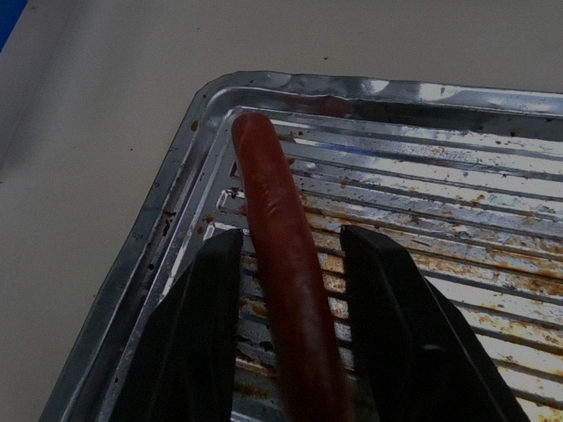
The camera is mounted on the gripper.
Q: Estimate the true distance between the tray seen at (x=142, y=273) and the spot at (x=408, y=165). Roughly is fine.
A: About 10 cm.
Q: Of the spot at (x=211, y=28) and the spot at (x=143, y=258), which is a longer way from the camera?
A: My answer is the spot at (x=211, y=28).
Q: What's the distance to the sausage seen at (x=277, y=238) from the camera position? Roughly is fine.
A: It's about 9 cm away.
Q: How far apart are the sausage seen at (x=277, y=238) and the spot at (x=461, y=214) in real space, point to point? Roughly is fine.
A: My estimate is 6 cm.
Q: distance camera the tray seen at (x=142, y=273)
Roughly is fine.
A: 11 cm from the camera.
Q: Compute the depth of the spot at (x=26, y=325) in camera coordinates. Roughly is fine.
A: Estimated at 11 cm.
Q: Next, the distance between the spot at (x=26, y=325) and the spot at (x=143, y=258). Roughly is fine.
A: Approximately 4 cm.
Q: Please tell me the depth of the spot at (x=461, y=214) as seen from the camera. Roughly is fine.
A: It's about 11 cm away.
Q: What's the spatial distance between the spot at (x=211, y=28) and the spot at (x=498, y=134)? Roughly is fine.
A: About 14 cm.
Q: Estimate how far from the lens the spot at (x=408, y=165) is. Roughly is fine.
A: Around 12 cm.
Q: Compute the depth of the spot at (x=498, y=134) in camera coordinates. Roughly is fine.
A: Maybe 12 cm.
